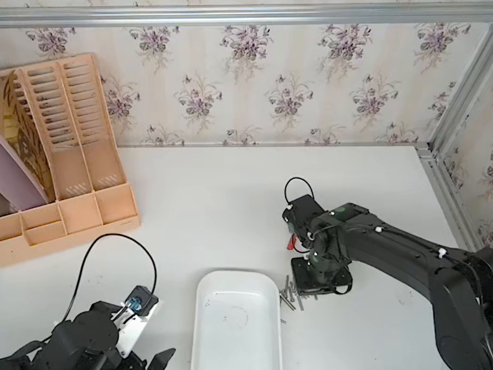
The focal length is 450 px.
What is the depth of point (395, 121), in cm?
123.4
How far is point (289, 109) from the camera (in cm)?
119.9
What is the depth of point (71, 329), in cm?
50.4
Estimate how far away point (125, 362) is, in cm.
61.1
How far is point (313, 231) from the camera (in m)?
0.697
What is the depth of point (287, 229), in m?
1.063
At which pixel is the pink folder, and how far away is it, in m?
(14, 184), 0.935 m
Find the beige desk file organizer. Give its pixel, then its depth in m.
(57, 113), 1.120 m
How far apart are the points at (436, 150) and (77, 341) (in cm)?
113.6
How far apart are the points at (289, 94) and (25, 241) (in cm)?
72.0
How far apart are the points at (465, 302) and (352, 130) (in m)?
0.821
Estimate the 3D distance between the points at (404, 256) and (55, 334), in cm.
42.4
